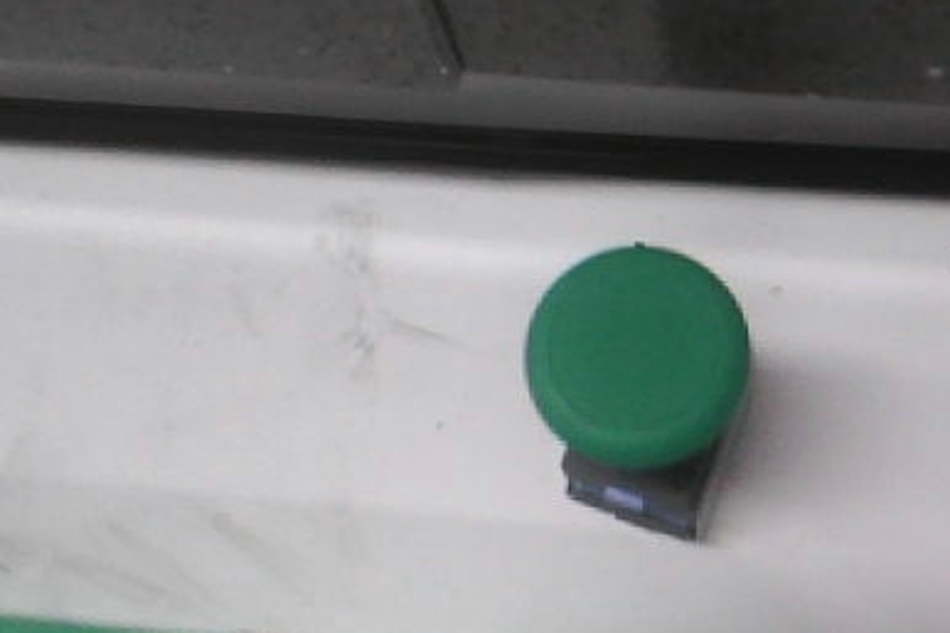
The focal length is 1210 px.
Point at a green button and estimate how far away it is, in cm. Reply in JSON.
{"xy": [636, 360], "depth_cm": 20.4}
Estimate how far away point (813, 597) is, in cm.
25.8
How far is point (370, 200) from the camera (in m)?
0.30
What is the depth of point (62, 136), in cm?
30.7
